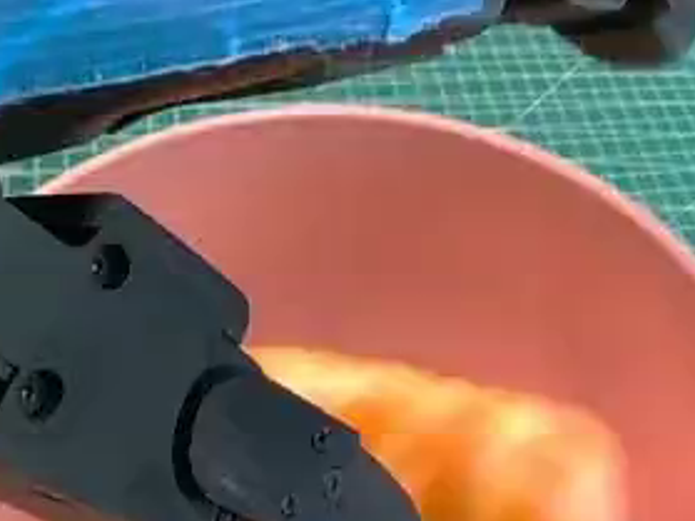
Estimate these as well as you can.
distance camera the spot at pixel x=464, y=352
=> It's 287 millimeters away.
Distance of the spot at pixel x=521, y=367 from the lens?
=> Around 281 millimeters.
how far away is the spot at pixel x=250, y=130 from the camera in this shot
=> Its depth is about 258 millimeters.
If I'm looking through this camera, how far away is the spot at pixel x=208, y=213?
=> 262 millimeters from the camera.
How far away from the viewer does the spot at pixel x=514, y=272 sit?
=> The spot at pixel x=514, y=272 sits about 275 millimeters away.
